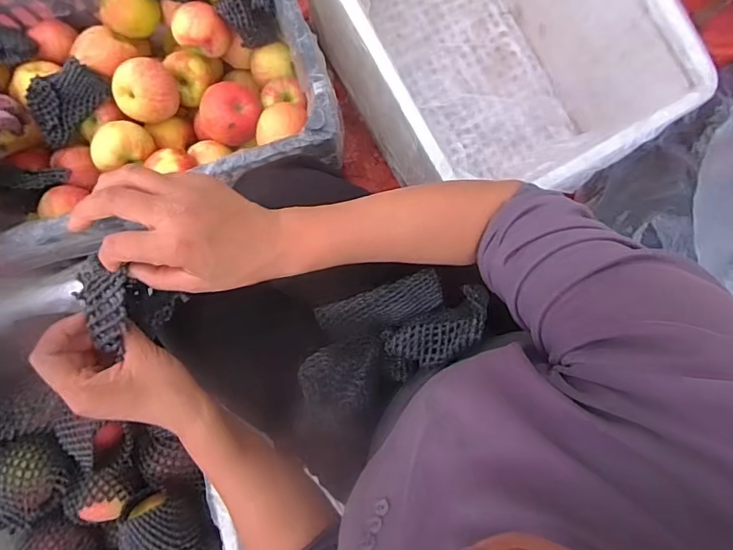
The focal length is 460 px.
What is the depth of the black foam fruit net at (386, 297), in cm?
44.8
